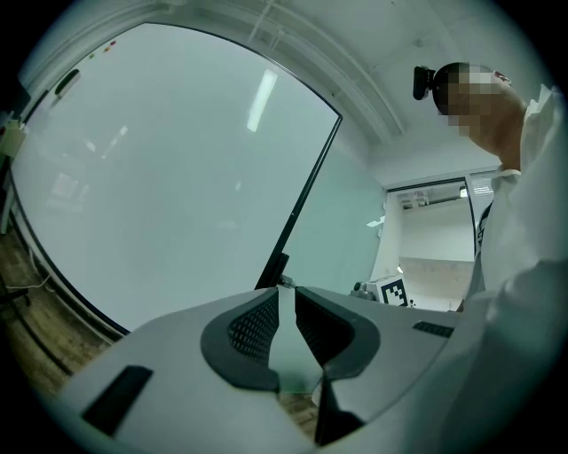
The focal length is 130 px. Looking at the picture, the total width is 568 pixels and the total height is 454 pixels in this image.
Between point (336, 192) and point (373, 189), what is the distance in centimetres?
54.8

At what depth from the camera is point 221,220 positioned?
0.784 ft

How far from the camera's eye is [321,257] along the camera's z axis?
102.4 centimetres

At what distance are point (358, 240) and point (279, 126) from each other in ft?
3.87

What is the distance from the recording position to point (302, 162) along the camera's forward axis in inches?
12.95

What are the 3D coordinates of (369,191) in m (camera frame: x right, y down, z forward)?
(0.896, -0.370, 1.274)

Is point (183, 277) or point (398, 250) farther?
point (398, 250)

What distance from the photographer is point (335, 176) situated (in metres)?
1.15

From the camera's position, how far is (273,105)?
29.6 centimetres

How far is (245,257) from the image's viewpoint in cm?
25.7

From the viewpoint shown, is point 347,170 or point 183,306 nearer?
point 183,306

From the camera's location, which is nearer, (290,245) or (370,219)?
(290,245)

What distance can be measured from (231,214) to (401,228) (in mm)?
3456

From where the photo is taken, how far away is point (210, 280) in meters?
0.22

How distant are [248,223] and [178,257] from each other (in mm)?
147

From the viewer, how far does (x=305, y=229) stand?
1.00 m

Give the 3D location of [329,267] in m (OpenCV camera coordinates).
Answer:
(0.360, 0.343, 1.042)

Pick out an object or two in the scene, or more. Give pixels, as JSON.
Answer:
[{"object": "whiteboard", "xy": [161, 178]}]
